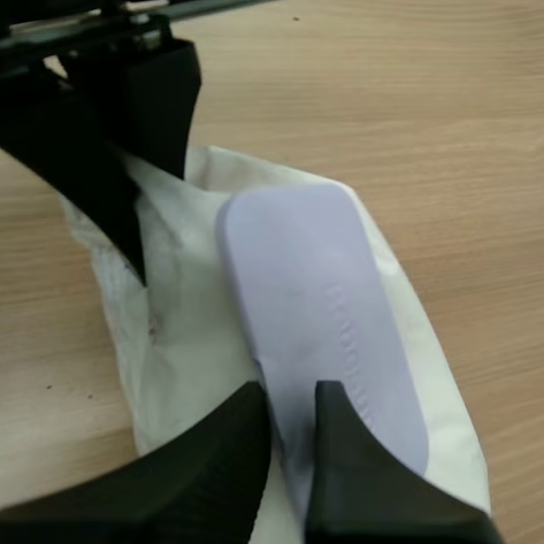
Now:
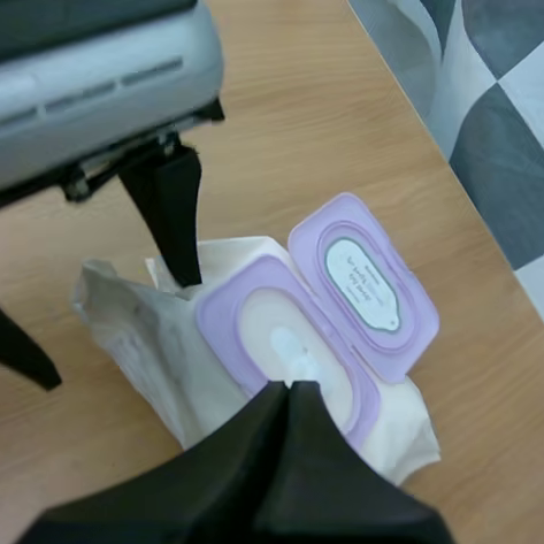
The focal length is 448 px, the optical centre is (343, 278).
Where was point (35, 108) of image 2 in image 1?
out of view
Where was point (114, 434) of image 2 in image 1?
[107, 357]
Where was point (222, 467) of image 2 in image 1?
on the gripper
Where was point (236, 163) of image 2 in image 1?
[340, 48]
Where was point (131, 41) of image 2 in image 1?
out of view
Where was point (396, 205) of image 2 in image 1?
[531, 152]
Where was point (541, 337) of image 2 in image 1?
out of view
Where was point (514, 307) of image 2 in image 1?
out of view
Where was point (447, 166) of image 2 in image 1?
out of view
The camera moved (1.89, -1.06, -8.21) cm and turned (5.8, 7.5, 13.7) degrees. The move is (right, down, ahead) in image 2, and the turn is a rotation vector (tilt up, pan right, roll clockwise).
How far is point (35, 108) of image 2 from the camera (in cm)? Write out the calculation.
Match in image 1: out of view, so can't triangulate
Depth by eye ≈ 9.6 cm
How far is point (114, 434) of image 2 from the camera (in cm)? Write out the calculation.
Match in image 1: (107, 357)
Lens distortion: small
Without the rotation = (107, 357) rotated by (-5.8, -7.5, -13.7) degrees = (53, 481)
Parallax in x = 53 - 114 = -61 px
Pixels from centre = 53 - 343 = -290 px
Depth = (focal length * move right - pixels from centre * move ahead) / parallax = (448 * 1.89 - (-290) * (-8.21)) / (-61) = (846.72 - 2380.9) / (-61) = -1534.18 / (-61) = 25.2 cm
